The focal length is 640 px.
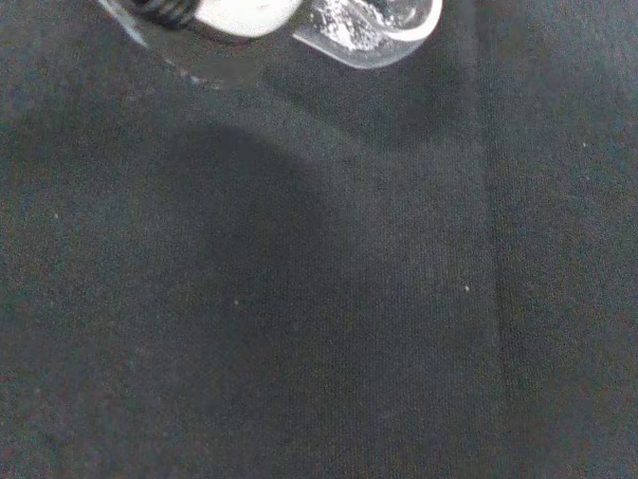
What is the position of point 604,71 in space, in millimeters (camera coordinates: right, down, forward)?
(81, -48, 186)

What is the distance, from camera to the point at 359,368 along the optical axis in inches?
5.33

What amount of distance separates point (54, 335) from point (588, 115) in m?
0.14

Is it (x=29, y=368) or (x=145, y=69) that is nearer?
(x=29, y=368)

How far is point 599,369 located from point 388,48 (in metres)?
0.09

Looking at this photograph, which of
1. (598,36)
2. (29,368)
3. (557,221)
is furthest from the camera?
(598,36)

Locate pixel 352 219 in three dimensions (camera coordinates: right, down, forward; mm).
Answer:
(8, -5, 148)

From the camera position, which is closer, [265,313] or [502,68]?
[265,313]

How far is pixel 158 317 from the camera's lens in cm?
12.9

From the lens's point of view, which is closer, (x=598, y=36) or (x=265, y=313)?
(x=265, y=313)

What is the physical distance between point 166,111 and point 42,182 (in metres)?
0.03

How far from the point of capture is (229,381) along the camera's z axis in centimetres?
12.8

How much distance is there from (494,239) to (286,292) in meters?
0.05

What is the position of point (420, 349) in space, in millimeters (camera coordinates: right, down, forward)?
(22, 24, 141)

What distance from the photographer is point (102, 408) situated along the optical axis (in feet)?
0.39

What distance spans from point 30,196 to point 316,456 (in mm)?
77

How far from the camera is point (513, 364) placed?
0.14 metres

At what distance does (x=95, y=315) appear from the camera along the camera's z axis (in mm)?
126

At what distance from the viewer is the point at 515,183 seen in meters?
0.16

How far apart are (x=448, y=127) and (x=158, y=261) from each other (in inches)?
3.14

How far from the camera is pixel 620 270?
0.532 ft

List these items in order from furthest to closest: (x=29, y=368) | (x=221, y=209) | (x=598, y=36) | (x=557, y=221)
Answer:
1. (x=598, y=36)
2. (x=557, y=221)
3. (x=221, y=209)
4. (x=29, y=368)

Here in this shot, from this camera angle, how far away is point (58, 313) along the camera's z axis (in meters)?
0.12
